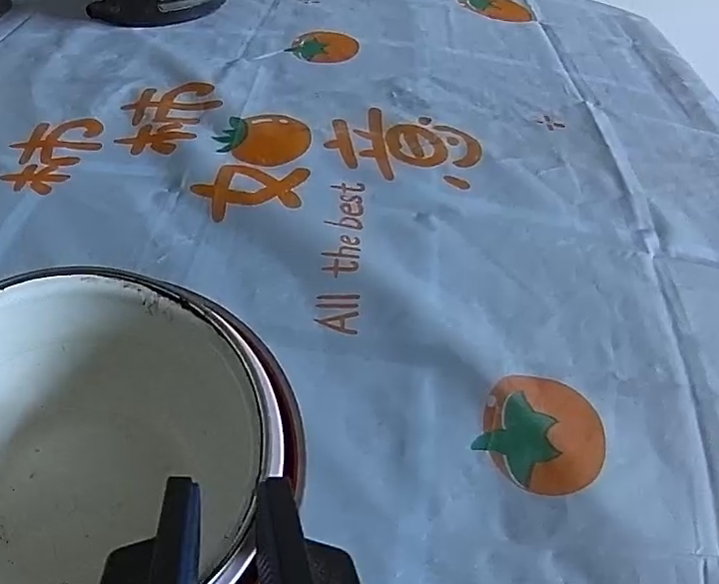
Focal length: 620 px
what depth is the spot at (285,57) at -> The spot at (285,57) sits about 43.0 centimetres away.
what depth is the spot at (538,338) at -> The spot at (538,338) sits about 26.0 centimetres away.
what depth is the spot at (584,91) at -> The spot at (584,91) sits about 44.4 centimetres away.
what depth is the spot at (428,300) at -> The spot at (428,300) sits about 26.7 centimetres away.
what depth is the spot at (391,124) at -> The spot at (391,124) sits about 37.0 centimetres away.
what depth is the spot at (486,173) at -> The spot at (486,173) sits about 34.2 centimetres away.
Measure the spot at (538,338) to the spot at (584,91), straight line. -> Estimated: 27.4 centimetres.
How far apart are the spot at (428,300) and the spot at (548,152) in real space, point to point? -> Roughly 16.3 centimetres in a straight line.
